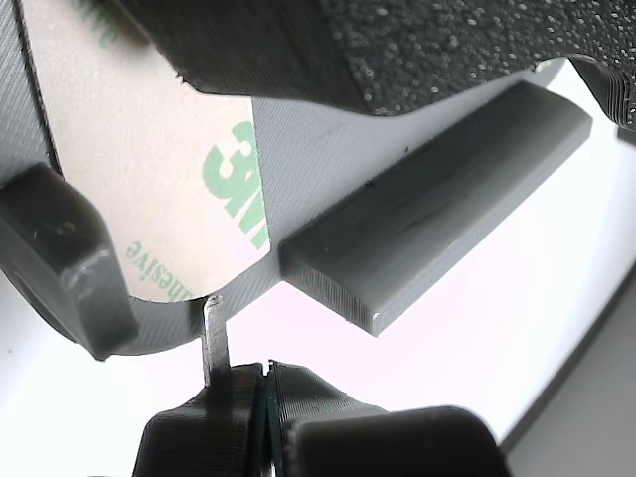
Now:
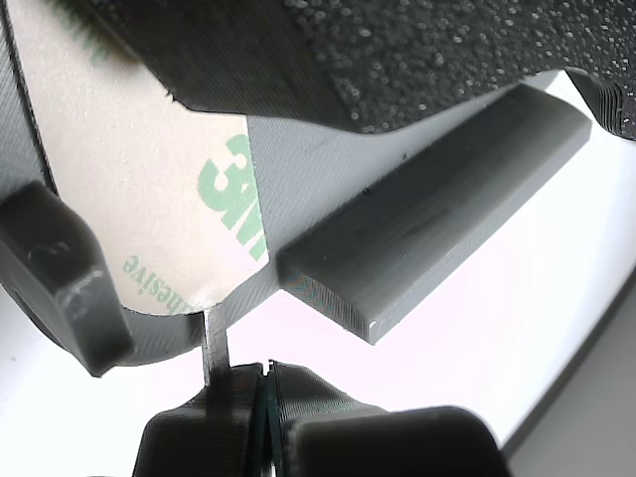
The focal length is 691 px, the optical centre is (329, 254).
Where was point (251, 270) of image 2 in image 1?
[253, 259]
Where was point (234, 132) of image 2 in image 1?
[239, 119]
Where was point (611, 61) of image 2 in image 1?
[620, 49]
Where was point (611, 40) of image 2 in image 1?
[621, 28]
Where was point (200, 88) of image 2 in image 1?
[211, 69]
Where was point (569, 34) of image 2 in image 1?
[580, 20]
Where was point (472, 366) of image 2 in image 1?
[467, 366]
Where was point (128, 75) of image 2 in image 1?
[137, 57]
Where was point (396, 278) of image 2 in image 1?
[399, 270]
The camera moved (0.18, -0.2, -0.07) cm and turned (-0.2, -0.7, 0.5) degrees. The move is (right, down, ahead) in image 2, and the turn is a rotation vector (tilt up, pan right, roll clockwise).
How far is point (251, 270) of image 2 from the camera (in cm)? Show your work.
Match in image 1: (253, 259)
Lens distortion: small
With the camera's turn undone = (253, 259) rotated by (0.2, 0.7, -0.5) degrees = (262, 257)
Shift in y = 257 − 270 = -13 px
Pixels from centre = 257 − 254 = 3 px
Depth = (focal length × move down − pixels from centre × move ahead) ÷ shift = (691 × (-0.2) − 3 × (-0.07)) ÷ (-13) = (-138.2 − (-0.21)) ÷ (-13) = -137.99 ÷ (-13) = 10.6 cm
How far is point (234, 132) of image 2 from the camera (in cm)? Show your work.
Match in image 1: (239, 119)
Lens distortion: small
With the camera's turn undone = (239, 119) rotated by (0.2, 0.7, -0.5) degrees = (246, 117)
Shift in y = 117 − 132 = -15 px
Pixels from centre = 117 − 254 = -137 px
Depth = (focal length × move down − pixels from centre × move ahead) ÷ shift = (691 × (-0.2) − (-137) × (-0.07)) ÷ (-15) = (-138.2 − 9.59) ÷ (-15) = -147.79 ÷ (-15) = 9.9 cm
